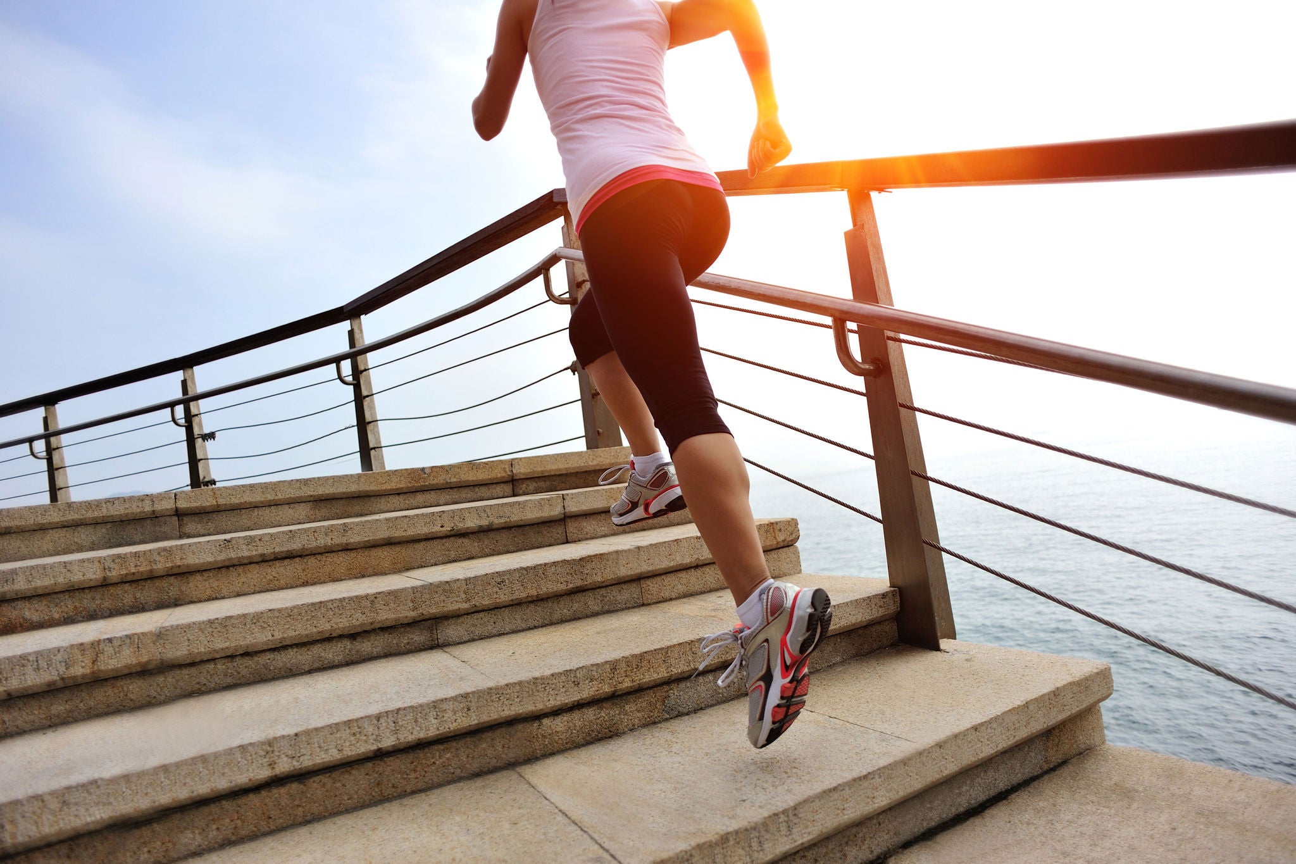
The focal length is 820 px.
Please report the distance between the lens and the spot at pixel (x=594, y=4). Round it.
around 135 centimetres
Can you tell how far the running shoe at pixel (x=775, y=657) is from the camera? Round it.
around 116 centimetres
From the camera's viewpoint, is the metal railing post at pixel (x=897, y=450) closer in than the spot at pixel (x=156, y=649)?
no
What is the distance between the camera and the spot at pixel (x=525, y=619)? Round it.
around 178 centimetres
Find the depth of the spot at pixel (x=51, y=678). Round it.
around 139 centimetres
